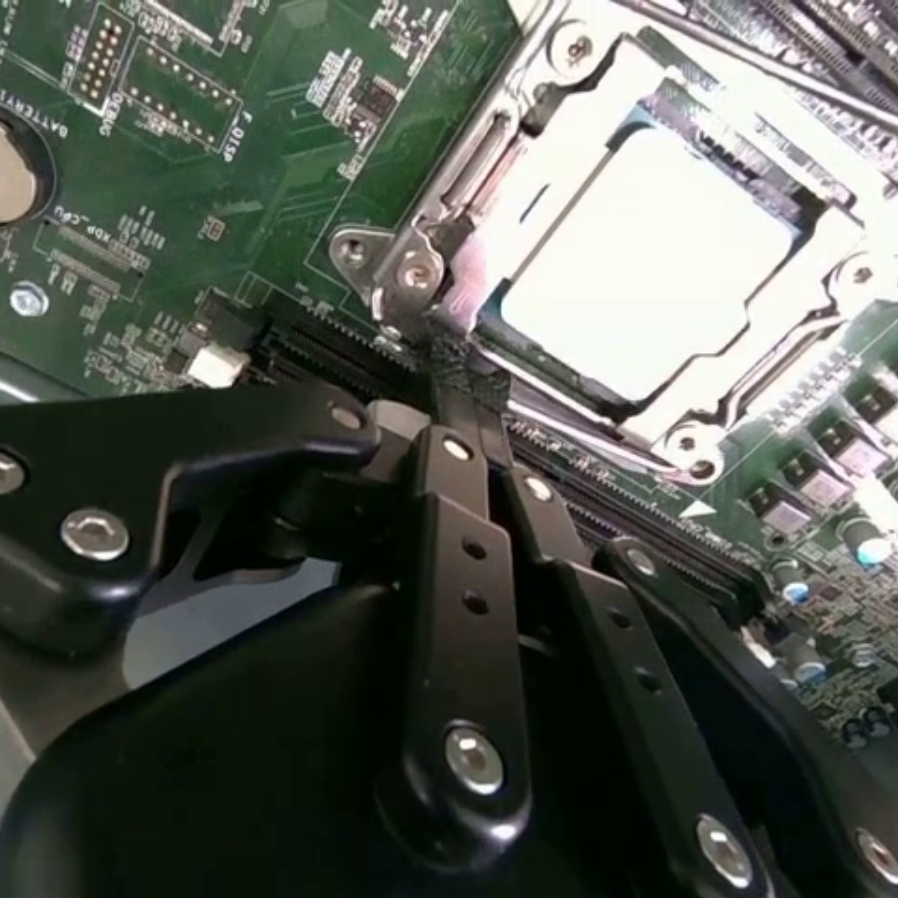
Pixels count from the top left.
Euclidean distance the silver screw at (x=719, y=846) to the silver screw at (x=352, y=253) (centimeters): 12
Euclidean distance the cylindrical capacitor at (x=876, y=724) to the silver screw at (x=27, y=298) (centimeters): 25
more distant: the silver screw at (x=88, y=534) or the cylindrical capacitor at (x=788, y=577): cylindrical capacitor
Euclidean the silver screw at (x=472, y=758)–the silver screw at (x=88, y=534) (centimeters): 4
